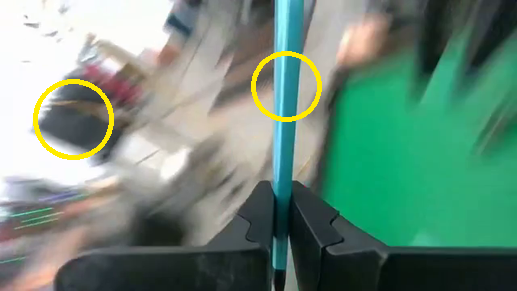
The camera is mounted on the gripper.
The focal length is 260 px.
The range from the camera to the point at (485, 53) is 20 centimetres.
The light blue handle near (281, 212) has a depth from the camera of 9 centimetres.
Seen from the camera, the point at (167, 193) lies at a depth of 291 centimetres.
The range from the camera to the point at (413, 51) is 57 centimetres.
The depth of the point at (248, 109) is 272 centimetres.
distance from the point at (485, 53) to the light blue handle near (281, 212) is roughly 22 centimetres
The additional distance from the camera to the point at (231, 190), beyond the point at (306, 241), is 219 centimetres.
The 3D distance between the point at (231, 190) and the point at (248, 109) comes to 91 centimetres.
